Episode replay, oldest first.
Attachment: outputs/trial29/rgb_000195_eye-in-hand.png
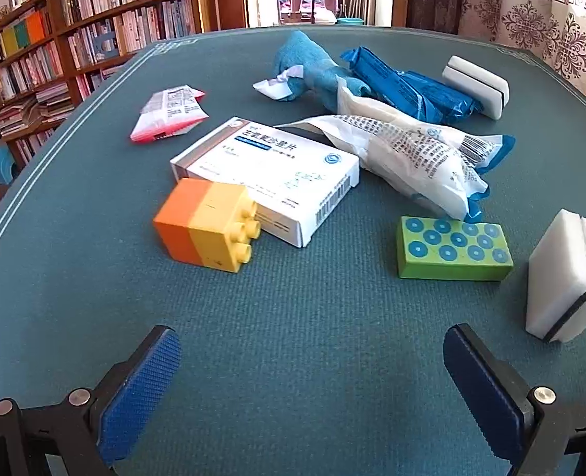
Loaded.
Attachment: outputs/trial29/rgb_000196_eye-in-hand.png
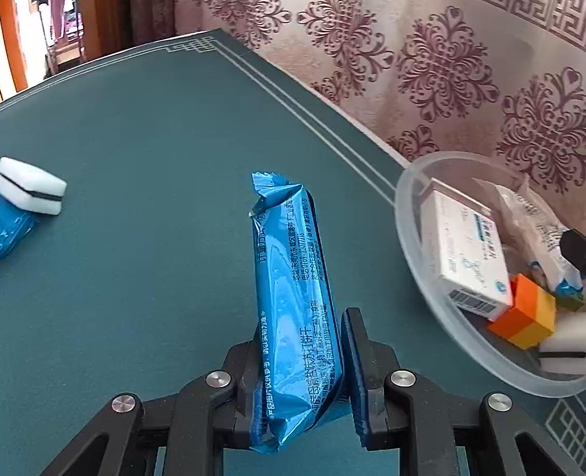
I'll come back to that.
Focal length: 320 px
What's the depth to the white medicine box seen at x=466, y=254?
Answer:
7.4 inches
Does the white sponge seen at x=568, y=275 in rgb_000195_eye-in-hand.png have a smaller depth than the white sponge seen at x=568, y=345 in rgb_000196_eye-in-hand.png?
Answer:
Yes
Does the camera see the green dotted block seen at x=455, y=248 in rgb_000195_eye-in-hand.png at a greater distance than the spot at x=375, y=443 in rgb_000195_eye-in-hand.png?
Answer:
Yes
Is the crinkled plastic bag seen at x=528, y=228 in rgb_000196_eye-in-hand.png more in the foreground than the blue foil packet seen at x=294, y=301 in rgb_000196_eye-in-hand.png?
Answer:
No
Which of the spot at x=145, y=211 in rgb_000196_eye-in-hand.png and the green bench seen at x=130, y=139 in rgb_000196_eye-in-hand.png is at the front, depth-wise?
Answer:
The spot at x=145, y=211 in rgb_000196_eye-in-hand.png
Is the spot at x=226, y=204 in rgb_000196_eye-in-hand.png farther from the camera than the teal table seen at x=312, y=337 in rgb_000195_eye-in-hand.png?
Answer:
Yes
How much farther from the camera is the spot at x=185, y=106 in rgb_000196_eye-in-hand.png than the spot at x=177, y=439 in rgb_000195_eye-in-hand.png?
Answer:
8.2 inches
